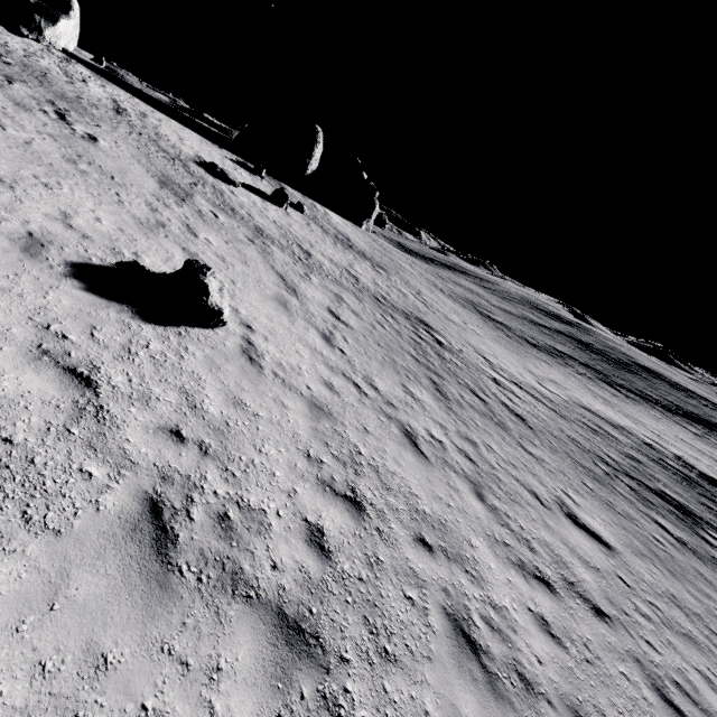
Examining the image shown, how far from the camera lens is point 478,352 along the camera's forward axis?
2300 cm

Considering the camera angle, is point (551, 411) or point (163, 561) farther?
point (551, 411)

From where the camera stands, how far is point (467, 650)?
4.60m

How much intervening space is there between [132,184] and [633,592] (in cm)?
1777

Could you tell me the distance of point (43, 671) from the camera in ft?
8.21

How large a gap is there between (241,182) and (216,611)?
2671 cm

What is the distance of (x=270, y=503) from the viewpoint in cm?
476

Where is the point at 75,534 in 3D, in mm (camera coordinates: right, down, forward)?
(-2558, 1596, 3242)

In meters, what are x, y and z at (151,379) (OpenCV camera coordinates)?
(-3.07, 0.31, 5.32)

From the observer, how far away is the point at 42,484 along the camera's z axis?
341 cm

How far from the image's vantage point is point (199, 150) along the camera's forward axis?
24.3 m

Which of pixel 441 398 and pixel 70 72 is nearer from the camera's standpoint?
pixel 441 398

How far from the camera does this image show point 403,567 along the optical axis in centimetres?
515

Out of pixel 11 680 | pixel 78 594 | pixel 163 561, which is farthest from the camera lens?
pixel 163 561

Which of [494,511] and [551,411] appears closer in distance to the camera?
[494,511]

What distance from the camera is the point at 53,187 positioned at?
27.3ft

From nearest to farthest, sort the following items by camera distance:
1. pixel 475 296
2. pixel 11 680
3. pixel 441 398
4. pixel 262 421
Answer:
pixel 11 680 < pixel 262 421 < pixel 441 398 < pixel 475 296

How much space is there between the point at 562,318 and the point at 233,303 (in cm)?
7058

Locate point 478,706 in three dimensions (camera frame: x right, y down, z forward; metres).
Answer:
(1.37, 3.95, 4.07)

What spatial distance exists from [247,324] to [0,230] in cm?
442

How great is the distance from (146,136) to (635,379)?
172 ft

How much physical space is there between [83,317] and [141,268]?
2.66 metres

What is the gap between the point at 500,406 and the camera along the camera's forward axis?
49.3 feet
